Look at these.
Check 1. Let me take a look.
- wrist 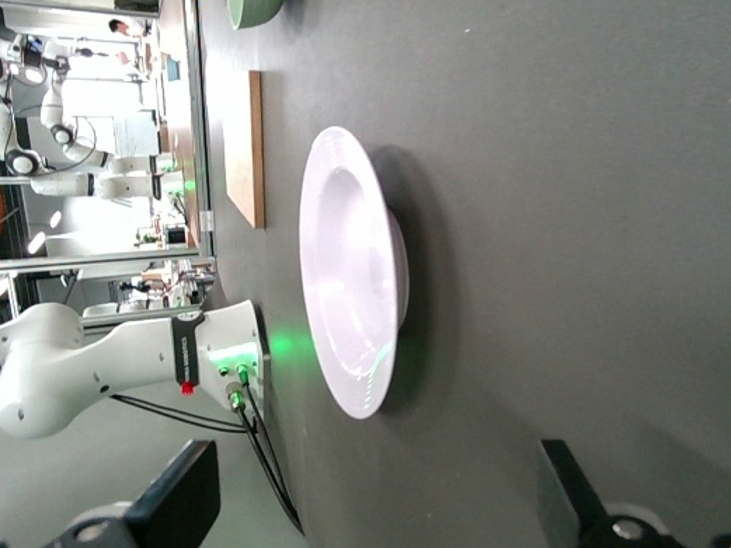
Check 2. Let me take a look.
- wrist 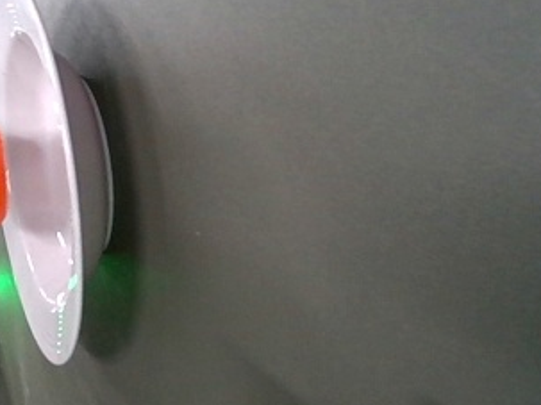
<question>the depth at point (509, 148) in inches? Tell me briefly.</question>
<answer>Point (509, 148) sits 5.4 in from the camera.</answer>
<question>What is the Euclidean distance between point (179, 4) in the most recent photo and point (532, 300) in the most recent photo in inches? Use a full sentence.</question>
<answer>The Euclidean distance from point (179, 4) in the most recent photo to point (532, 300) in the most recent photo measures 6.6 in.</answer>
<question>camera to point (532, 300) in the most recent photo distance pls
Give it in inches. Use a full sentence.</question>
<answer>Point (532, 300) in the most recent photo lies at roughly 5.5 in from the camera.</answer>
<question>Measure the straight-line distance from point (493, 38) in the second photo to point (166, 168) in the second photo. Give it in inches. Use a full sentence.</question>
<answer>The real-world distance between point (493, 38) in the second photo and point (166, 168) in the second photo is approximately 6.6 in.</answer>
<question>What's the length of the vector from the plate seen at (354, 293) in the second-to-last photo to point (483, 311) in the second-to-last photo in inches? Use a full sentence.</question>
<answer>The 3D distance between the plate seen at (354, 293) in the second-to-last photo and point (483, 311) in the second-to-last photo comes to 7.3 in.</answer>
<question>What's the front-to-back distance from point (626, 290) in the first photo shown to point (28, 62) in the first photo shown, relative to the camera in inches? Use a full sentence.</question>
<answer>The difference in camera distance, point (28, 62) in the first photo shown minus point (626, 290) in the first photo shown, is 90.6 in.</answer>
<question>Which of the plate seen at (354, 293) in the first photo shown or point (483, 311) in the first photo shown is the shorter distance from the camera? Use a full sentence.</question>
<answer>Out of the plate seen at (354, 293) in the first photo shown and point (483, 311) in the first photo shown, closest to the camera is point (483, 311) in the first photo shown.</answer>
